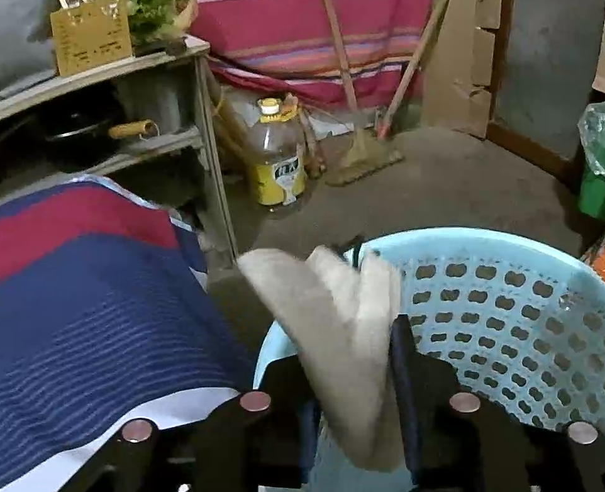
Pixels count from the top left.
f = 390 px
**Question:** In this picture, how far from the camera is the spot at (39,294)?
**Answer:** 9.3 inches.

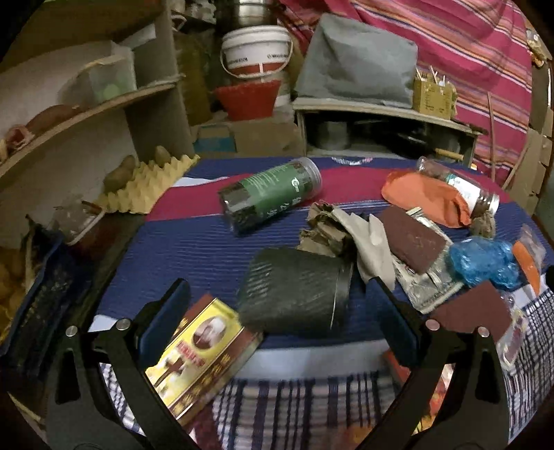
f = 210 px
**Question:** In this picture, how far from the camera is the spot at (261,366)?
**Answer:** 5.3 inches.

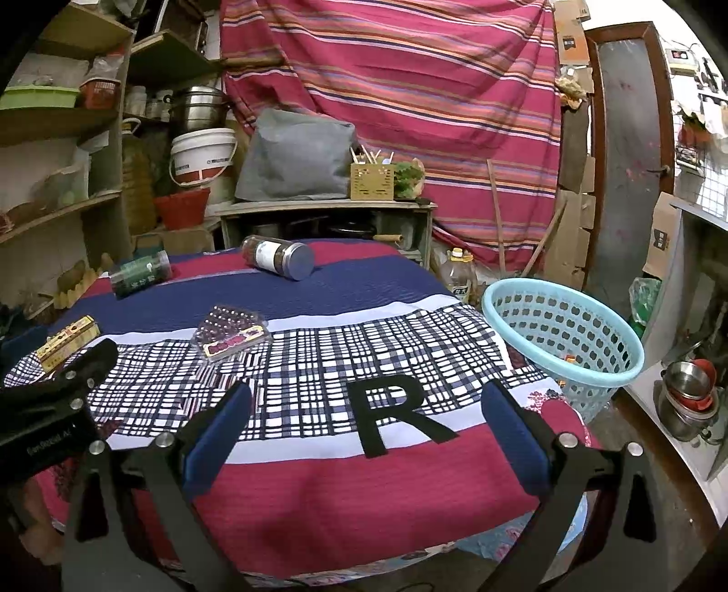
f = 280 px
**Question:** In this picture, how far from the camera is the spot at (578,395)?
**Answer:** 8.5 inches.

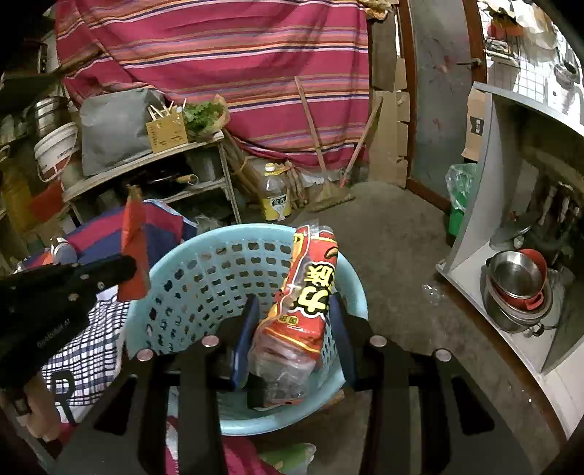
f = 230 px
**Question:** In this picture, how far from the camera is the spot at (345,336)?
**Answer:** 3.4 inches.

